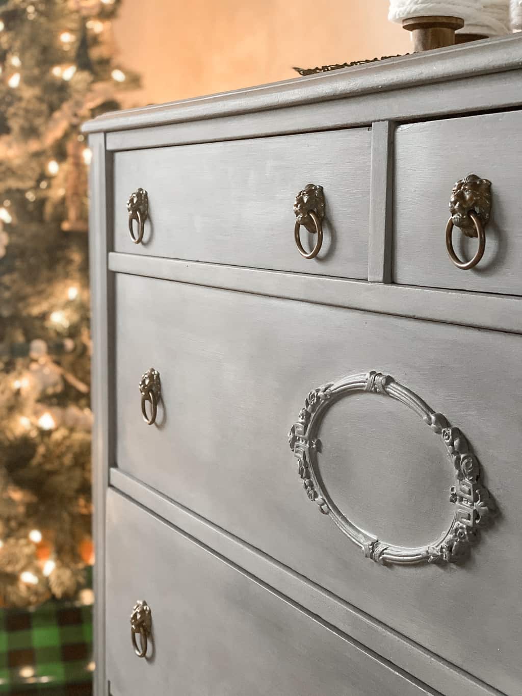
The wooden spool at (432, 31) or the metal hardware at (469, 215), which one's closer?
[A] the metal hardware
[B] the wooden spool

A

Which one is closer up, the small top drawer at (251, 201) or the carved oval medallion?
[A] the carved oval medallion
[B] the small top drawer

A

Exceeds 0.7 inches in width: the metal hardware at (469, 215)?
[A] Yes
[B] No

A

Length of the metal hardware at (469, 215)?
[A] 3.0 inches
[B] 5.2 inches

A

